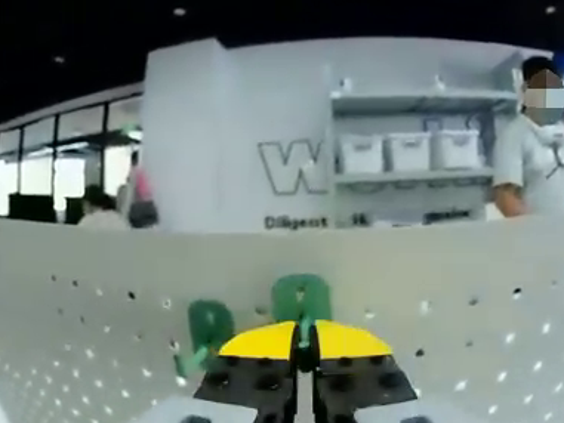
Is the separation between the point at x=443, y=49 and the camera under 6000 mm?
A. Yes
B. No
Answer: A. Yes
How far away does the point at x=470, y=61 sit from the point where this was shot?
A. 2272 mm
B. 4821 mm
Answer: A. 2272 mm
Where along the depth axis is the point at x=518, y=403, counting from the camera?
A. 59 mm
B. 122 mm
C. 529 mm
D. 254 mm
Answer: B. 122 mm
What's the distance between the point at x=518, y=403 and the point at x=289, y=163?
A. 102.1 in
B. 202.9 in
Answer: A. 102.1 in
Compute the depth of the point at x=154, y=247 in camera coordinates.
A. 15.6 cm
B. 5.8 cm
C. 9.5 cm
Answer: A. 15.6 cm
